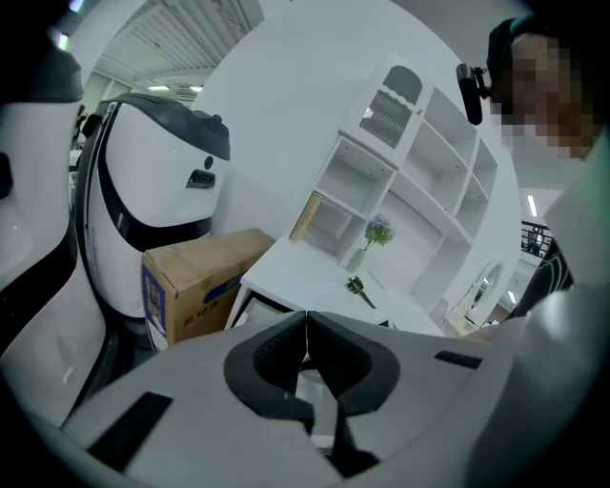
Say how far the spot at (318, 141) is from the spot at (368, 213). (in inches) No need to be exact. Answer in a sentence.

Measured in 3D, the distance from the spot at (318, 141) to the spot at (368, 213) is 21 inches.

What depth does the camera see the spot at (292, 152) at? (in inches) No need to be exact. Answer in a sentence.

The depth of the spot at (292, 152) is 30 inches.

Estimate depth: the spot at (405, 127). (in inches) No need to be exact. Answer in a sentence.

Relative to the camera, the spot at (405, 127) sits at a depth of 18 inches.

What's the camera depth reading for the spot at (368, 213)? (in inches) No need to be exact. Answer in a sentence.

From the viewpoint of this photo, the spot at (368, 213) is 24 inches away.

